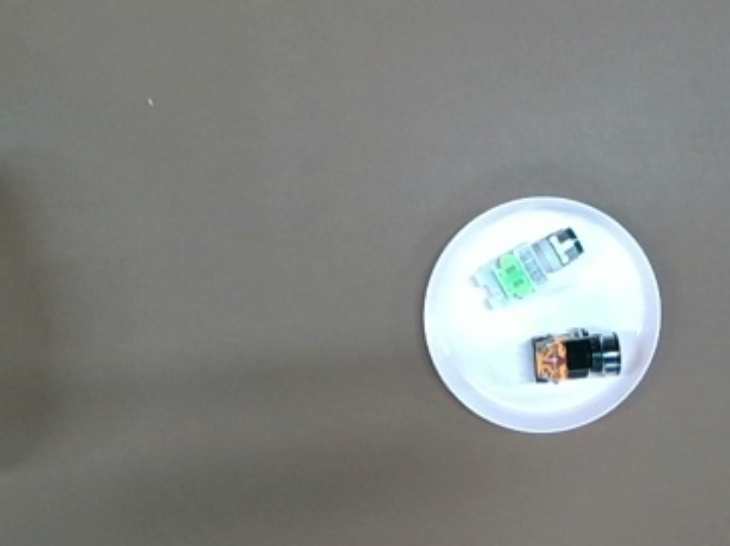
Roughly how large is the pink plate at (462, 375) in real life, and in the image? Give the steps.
Physical span ~ 18.7 cm
Opposite edges: (458, 399), (627, 231)
Apparent span = sqrt((627 - 458)**2 + (399 - 231)**2) = 238 px
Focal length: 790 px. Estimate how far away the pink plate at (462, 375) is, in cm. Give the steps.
Depth = focal length * physical span / apparent span = 790 * 18.7 / 238 = 62.1 cm
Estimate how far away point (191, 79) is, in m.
0.602
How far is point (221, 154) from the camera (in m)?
0.609
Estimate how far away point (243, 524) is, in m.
0.642
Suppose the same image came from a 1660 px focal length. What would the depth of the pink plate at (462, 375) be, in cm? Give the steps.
Depth = focal length * physical span / apparent span = 1660 * 18.7 / 238 = 130.4 cm
